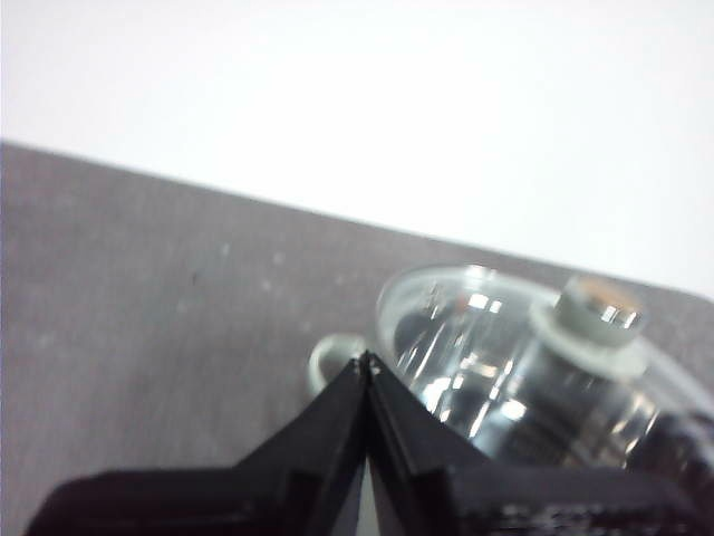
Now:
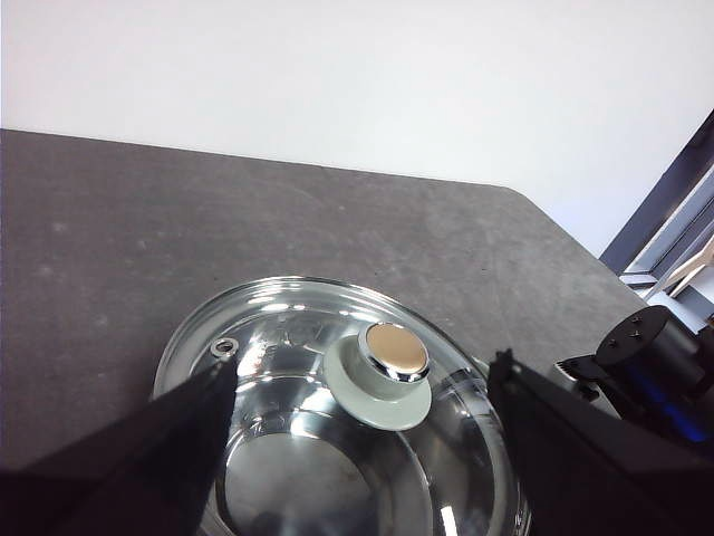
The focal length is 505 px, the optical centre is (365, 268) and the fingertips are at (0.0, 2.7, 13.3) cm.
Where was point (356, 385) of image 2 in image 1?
[569, 331]
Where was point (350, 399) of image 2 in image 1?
[564, 340]
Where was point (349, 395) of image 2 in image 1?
[563, 338]
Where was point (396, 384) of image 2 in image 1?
[613, 327]
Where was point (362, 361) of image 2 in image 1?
[575, 310]
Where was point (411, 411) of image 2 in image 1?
[625, 362]
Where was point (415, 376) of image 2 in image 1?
[630, 323]
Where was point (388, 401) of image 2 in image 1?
[603, 346]
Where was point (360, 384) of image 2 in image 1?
[574, 330]
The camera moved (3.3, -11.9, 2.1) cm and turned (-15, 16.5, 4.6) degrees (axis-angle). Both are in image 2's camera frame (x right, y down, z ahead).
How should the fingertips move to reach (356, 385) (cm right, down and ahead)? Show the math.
Match in image 1: (569, 331)
Lens distortion: small
Corrected for the turn = (569, 331) rotated by (15, -16.5, -4.6) degrees = (413, 188)
Shift in y = 188 - 385 = -197 px
Pixels from centre = 188 - 268 = -80 px
Depth = (focal length * move down - pixels from centre * move ahead) / shift = (505 * (-11.9) - (-80) * 2.1) / (-197) = (-6009.5 - (-168)) / (-197) = -5841.5 / (-197) = 29.7 cm
Right of the camera = (x - centre x) * depth / focal length = (356 - 365) * 29.7 / 505 = -0.5 cm
Down from the camera = (y - centre y) * depth / focal length = (385 - 268) * 29.7 / 505 = 6.9 cm
Offset = (right, down, depth) - fingertips = (-0.5, 6.9, 29.7) - (0.0, 2.7, 13.3) = (-0.5, 4.2, 16.4) cm
Between the fingers? no
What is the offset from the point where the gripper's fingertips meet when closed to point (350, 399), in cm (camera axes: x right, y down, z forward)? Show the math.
Match in image 1: (564, 340)
Lens distortion: small
Corrected for the turn = (564, 340) rotated by (15, -16.5, -4.6) degrees = (408, 196)
Shift in y = 196 - 399 = -203 px
Pixels from centre = 196 - 268 = -72 px
Depth = (focal length * move down - pixels from centre * move ahead) / shift = (505 * (-11.9) - (-72) * 2.1) / (-203) = (-6009.5 - (-151.2)) / (-203) = -5858.3 / (-203) = 28.9 cm
Right of the camera = (x - centre x) * depth / focal length = (350 - 365) * 28.9 / 505 = -0.9 cm
Down from the camera = (y - centre y) * depth / focal length = (399 - 268) * 28.9 / 505 = 7.5 cm
Offset = (right, down, depth) - fingertips = (-0.9, 7.5, 28.9) - (0.0, 2.7, 13.3) = (-0.9, 4.8, 15.6) cm
Between the fingers? no
